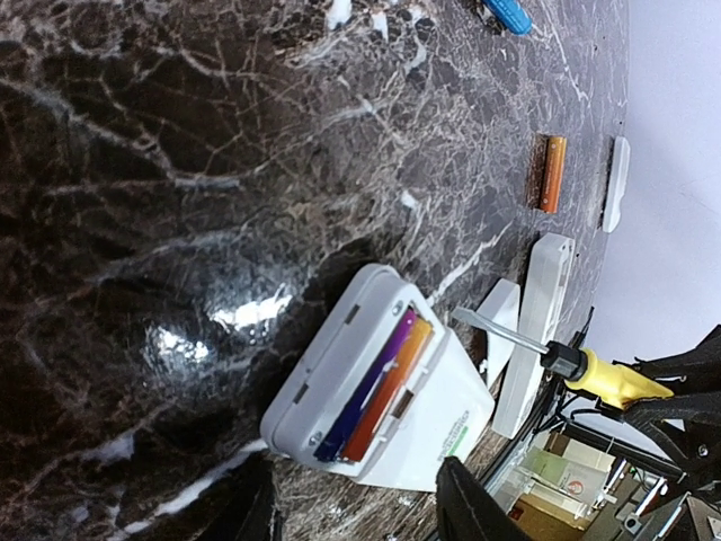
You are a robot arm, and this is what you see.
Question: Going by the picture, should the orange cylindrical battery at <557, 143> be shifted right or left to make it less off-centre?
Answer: left

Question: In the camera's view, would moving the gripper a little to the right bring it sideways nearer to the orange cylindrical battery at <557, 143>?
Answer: yes

